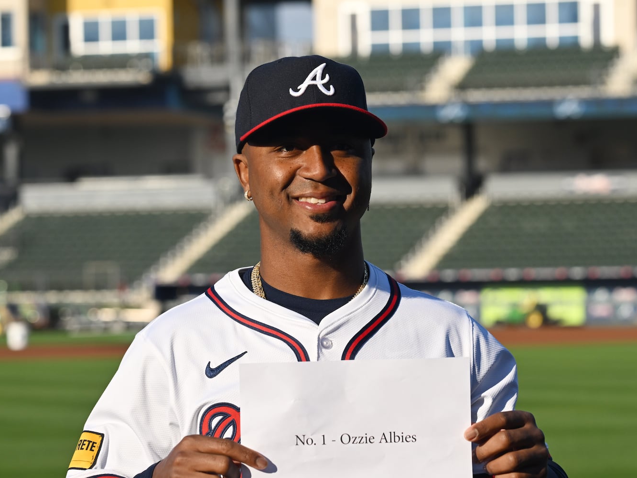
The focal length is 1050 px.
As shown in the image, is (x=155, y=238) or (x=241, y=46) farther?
(x=241, y=46)

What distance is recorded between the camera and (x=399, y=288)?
2.59 meters

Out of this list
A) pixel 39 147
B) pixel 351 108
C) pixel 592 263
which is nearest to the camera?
pixel 351 108

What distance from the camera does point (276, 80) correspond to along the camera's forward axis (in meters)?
2.43

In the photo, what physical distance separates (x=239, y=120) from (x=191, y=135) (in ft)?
114

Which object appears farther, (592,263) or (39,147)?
(39,147)

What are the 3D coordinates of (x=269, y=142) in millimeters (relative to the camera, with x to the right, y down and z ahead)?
(-113, -225, 2439)

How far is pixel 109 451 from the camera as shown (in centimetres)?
234

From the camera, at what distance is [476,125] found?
1346 inches

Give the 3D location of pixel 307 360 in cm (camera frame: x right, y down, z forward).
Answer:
(-2, 27, 236)

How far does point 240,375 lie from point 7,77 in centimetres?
3383

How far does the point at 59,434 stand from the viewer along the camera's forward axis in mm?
9970

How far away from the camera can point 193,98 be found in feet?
113

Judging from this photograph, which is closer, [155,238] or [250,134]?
[250,134]

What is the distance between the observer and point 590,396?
41.2ft

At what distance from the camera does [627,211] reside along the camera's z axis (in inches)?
1143

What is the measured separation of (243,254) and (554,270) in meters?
8.22

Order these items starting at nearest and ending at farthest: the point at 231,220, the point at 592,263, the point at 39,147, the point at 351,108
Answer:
the point at 351,108
the point at 592,263
the point at 231,220
the point at 39,147

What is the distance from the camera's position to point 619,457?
340 inches

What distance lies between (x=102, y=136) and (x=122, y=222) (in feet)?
21.6

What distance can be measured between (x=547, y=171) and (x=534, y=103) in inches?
162

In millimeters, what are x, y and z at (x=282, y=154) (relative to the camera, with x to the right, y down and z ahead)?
(-83, -196, 2437)

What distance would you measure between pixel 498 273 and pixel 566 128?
1021 centimetres
